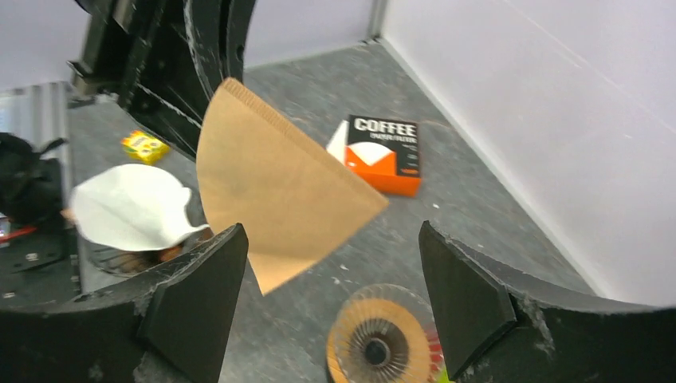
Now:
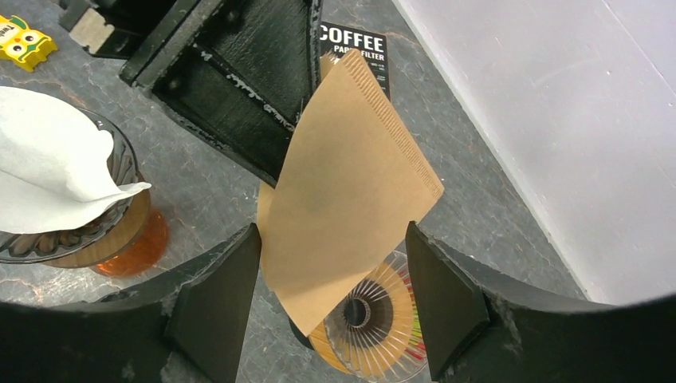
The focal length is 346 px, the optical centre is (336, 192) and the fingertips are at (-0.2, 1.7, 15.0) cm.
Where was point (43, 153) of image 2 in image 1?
[148, 209]
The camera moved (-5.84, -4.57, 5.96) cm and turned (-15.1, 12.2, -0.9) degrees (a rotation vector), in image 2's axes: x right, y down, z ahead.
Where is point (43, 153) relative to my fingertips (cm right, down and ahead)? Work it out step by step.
Match in image 1: (148, 209)
Lens distortion: small
Corrected for the turn = (148, 209) rotated by (15.1, -12.2, 0.9) degrees = (32, 107)
Parallax in y = 107 − 153 = -46 px
Pixels from centre = 107 − 192 = -85 px
Depth = (focal length × move down − pixels from centre × move ahead) / parallax = (346 × (-4.57) − (-85) × 5.96) / (-46) = (-1581.22 − (-506.6)) / (-46) = -1074.62 / (-46) = 23.4 cm
Right of the camera ≈ -20.1 cm
Down from the camera ≈ -2.7 cm
Offset = (right, down, depth) − fingertips = (-20.1, -2.7, 23.4) − (-0.2, 1.7, 15.0) = (-19.9, -4.4, 8.4) cm
If I closed now, would that point be between the fingertips? no
